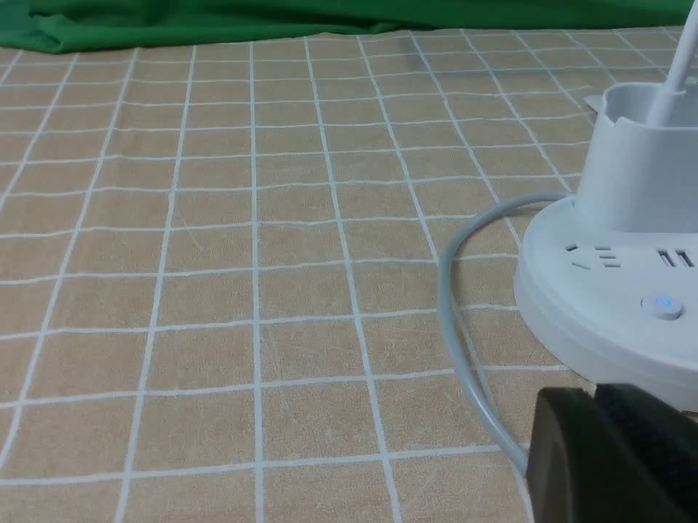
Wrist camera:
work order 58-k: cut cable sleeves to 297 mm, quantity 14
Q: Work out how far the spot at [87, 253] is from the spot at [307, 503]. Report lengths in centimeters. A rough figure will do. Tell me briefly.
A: The distance is about 19 cm.
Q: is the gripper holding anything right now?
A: nothing that can be seen
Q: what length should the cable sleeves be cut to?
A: the cable sleeves should be cut to 297 mm.
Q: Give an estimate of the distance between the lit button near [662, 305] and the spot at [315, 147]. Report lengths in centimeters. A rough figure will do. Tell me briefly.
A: Approximately 25 cm.
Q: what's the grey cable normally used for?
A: carrying electrical power
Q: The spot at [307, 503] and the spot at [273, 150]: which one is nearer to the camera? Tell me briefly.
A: The nearer one is the spot at [307, 503].
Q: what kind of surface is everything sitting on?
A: it's a tan surface with a grid of white lines.
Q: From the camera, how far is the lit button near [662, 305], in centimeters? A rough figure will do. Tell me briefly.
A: About 28 cm.
